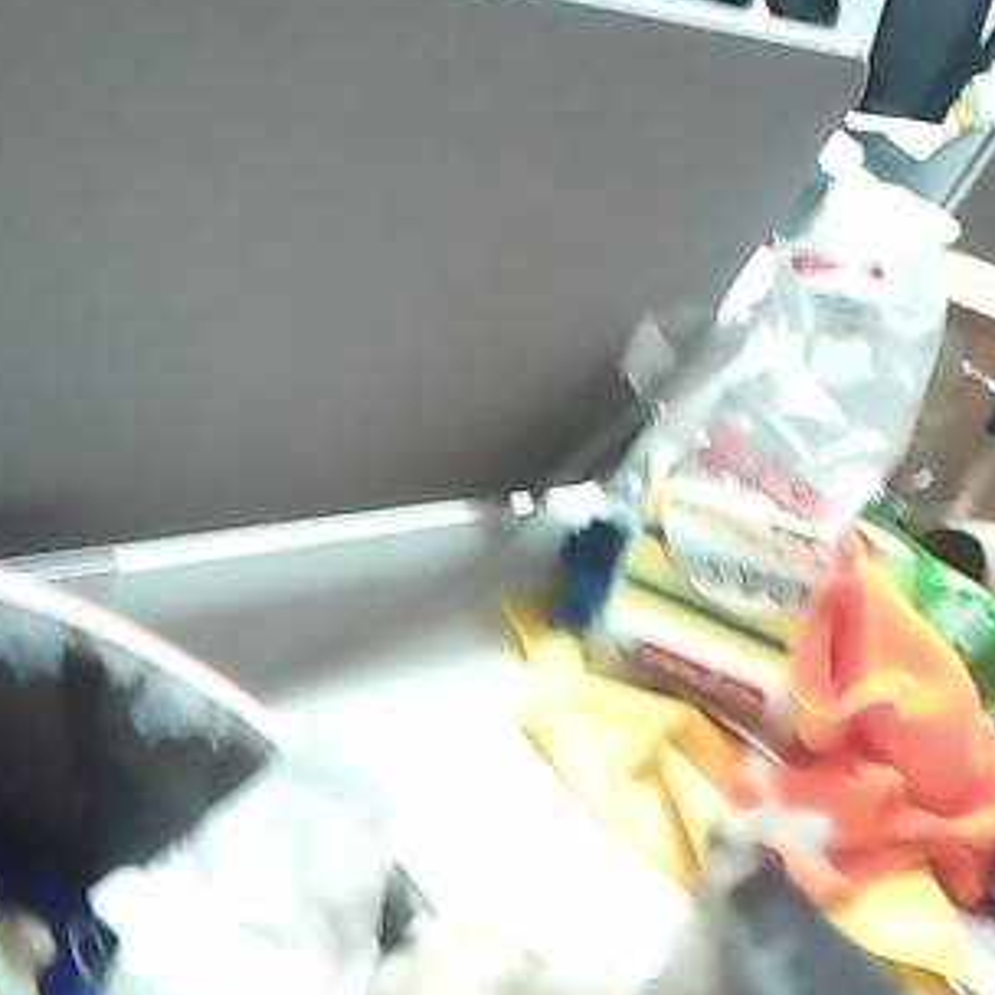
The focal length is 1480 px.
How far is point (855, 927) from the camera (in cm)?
71.9
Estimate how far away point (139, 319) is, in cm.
62.6
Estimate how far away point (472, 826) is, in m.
0.700
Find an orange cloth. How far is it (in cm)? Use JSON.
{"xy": [904, 760], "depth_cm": 75.6}
